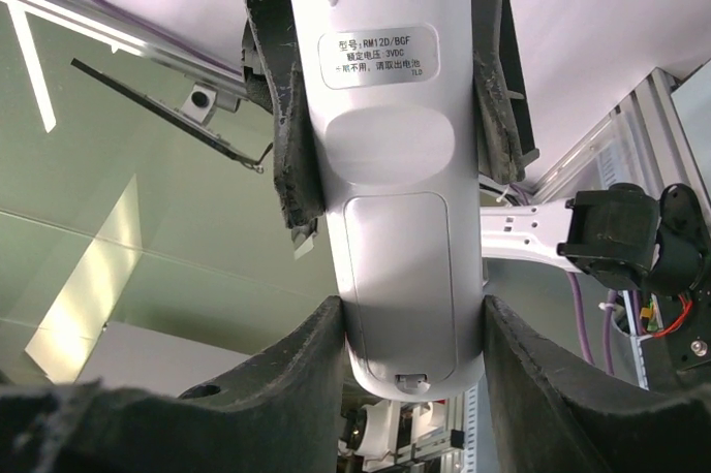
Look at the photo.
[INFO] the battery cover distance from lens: 12.6 centimeters
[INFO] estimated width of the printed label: 1.2 centimeters
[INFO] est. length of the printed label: 2.9 centimeters
